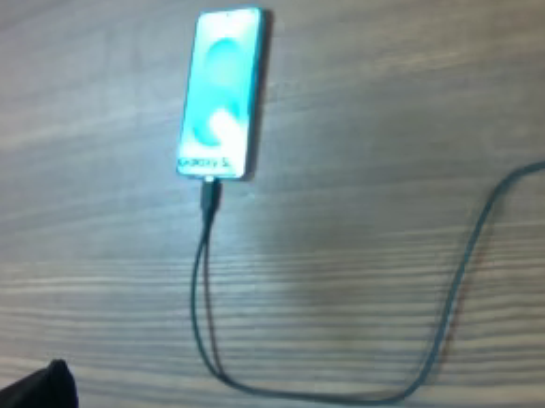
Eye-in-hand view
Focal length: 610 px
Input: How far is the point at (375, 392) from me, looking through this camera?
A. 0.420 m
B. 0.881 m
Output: A. 0.420 m
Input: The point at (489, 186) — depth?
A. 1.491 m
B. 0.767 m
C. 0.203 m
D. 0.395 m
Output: D. 0.395 m
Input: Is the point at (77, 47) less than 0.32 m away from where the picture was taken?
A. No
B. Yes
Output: A. No
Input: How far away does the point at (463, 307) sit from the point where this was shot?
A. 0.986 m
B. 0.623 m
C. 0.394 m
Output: C. 0.394 m
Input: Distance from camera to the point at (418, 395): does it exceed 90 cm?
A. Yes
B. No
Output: B. No
